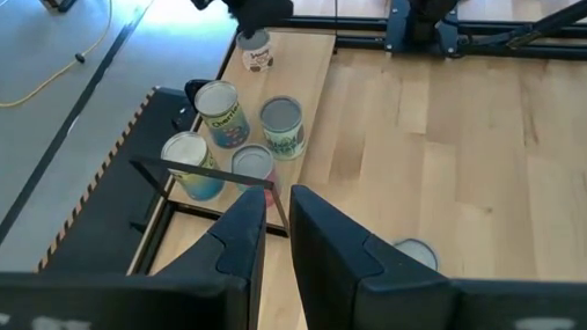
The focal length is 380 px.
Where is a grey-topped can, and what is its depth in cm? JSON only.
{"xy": [280, 114], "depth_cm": 55.9}
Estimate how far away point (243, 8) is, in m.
0.484
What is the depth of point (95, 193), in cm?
171.8
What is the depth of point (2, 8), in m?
2.894
